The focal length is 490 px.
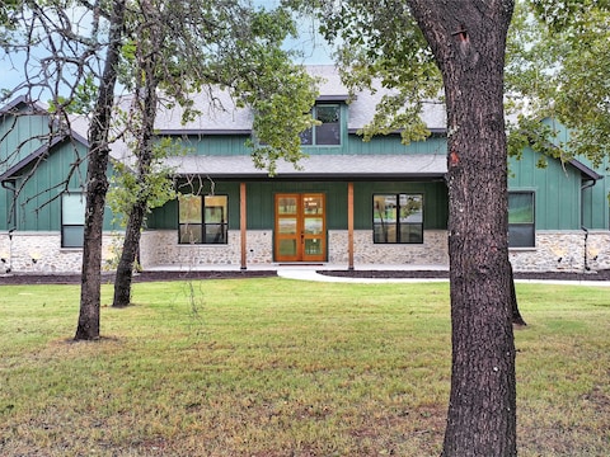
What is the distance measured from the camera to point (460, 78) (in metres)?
2.64

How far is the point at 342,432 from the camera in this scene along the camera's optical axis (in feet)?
11.9

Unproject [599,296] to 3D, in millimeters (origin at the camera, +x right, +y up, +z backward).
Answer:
(6394, -1479, -10743)

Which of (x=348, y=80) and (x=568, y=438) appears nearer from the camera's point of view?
(x=568, y=438)

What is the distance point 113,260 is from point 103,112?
405 cm

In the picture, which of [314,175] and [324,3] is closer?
[324,3]

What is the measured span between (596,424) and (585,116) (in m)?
5.38

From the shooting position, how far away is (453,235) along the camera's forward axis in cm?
265

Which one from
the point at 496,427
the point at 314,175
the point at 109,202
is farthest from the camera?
the point at 314,175

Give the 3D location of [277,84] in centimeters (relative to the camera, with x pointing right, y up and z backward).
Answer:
(-37, 195, -657)

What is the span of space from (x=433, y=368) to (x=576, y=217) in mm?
12881

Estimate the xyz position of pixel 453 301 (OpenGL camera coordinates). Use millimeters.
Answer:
(805, -398, -2669)

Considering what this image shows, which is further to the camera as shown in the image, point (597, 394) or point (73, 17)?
point (73, 17)

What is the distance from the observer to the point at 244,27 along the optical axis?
6154 mm

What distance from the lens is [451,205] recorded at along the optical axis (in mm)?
2669

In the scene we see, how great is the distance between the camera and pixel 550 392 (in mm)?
4514

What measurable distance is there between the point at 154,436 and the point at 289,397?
4.09ft

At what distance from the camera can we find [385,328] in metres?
7.33

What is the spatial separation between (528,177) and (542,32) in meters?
7.95

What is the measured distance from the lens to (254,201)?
55.8 ft

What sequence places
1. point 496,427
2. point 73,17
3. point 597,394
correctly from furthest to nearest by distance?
point 73,17 → point 597,394 → point 496,427

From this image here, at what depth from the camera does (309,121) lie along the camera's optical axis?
25.5 ft

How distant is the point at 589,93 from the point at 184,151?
6021 millimetres
